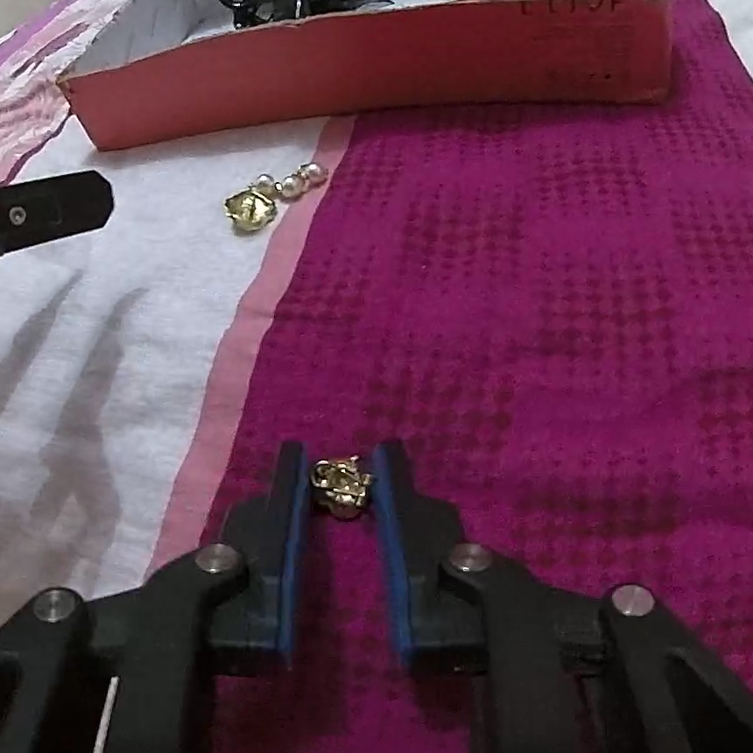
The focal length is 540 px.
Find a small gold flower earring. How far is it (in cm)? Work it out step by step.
Pixel: (342, 484)
Edges: (339, 457), (346, 520)
Size in pixels = √((346 - 339)² + (520 - 457)²) = 63 px
Real size ≈ 1.4 cm
Distance from the camera = focal length · real size / size in pixels = 540 · 1.4 / 63 = 12.0 cm
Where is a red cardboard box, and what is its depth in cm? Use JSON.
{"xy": [380, 62], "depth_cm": 18.5}
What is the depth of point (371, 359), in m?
0.135
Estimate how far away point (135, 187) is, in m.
0.217
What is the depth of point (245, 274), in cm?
16.5
